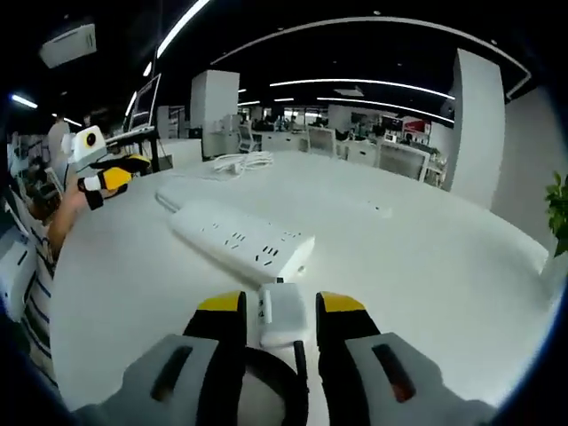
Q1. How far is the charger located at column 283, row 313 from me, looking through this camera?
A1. 115 mm

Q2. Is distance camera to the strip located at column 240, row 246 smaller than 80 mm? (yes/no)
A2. no

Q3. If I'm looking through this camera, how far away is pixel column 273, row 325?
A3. 106 mm

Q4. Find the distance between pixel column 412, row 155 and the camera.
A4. 1152 mm

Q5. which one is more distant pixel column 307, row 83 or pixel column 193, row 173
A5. pixel column 307, row 83

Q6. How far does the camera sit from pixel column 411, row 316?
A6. 145 mm

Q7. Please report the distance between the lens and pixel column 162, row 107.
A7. 4008 mm

